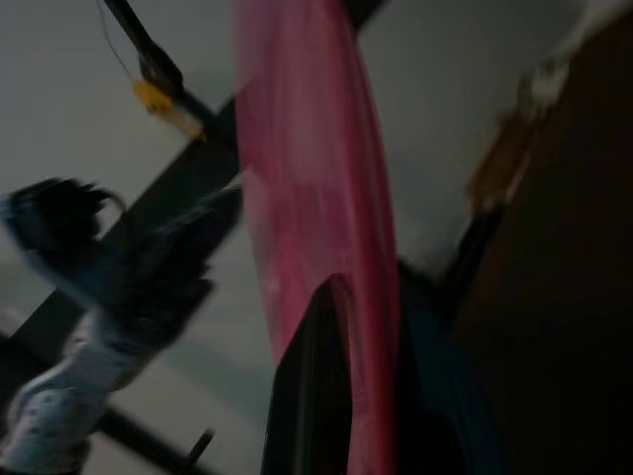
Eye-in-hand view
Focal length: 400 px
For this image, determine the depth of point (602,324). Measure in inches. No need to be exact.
It's about 6 in away.
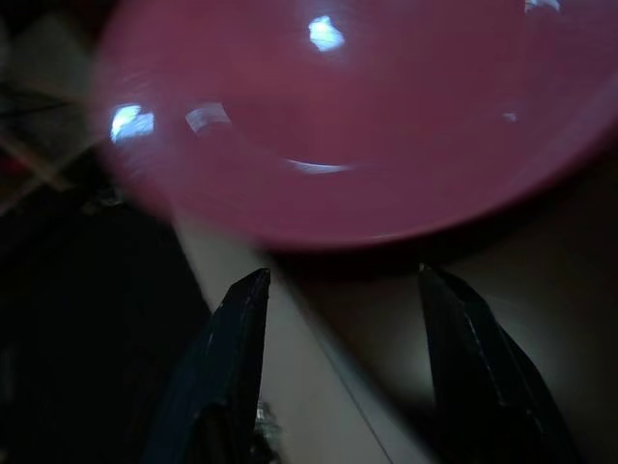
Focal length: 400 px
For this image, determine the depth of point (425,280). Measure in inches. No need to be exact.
It's about 5 in away.
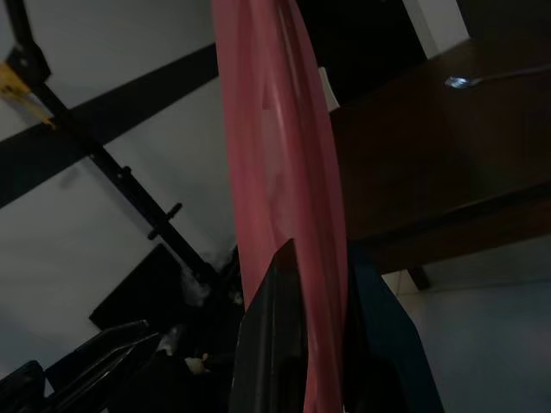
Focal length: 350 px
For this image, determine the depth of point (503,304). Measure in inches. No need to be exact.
It's about 36 in away.
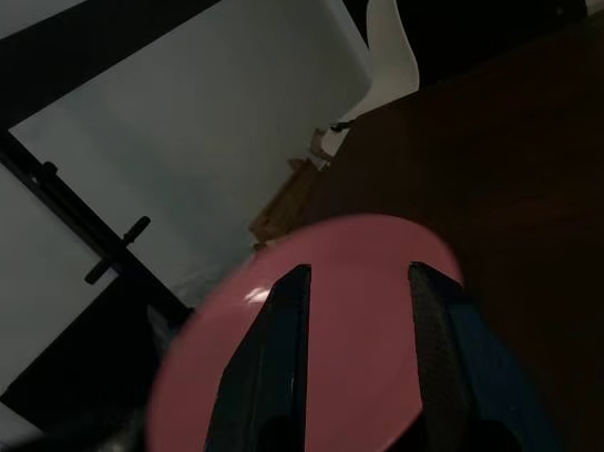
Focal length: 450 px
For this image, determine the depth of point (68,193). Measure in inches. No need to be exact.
It's about 48 in away.
